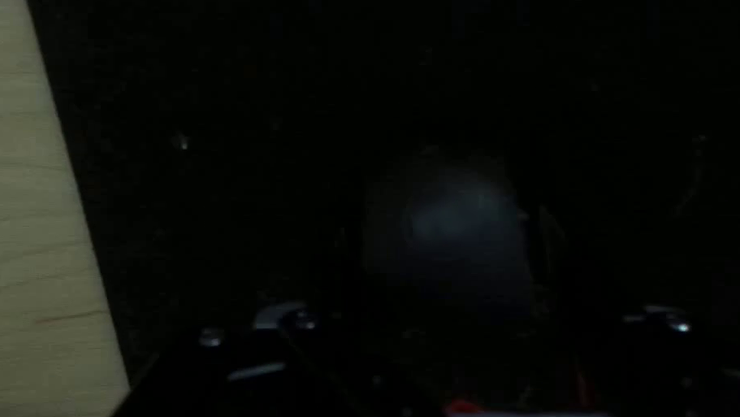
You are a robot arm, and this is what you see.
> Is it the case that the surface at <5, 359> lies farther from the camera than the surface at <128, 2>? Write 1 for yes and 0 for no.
1
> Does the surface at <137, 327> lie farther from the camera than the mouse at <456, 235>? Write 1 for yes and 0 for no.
1
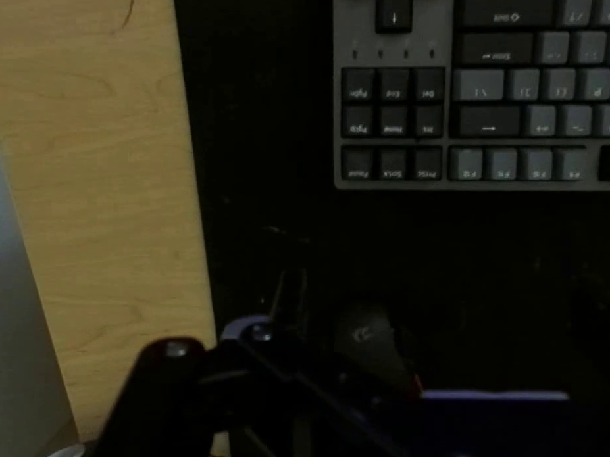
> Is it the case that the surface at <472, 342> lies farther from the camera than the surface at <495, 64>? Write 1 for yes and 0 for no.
1
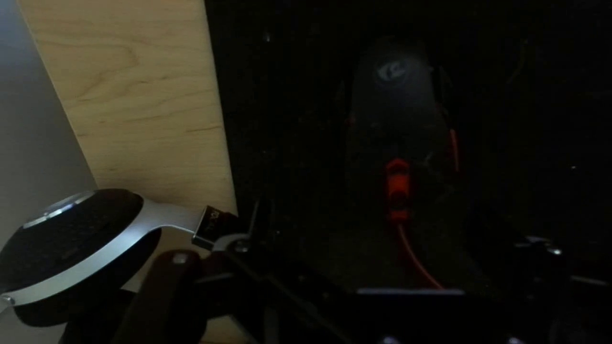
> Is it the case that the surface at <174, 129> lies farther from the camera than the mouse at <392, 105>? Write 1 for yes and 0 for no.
1
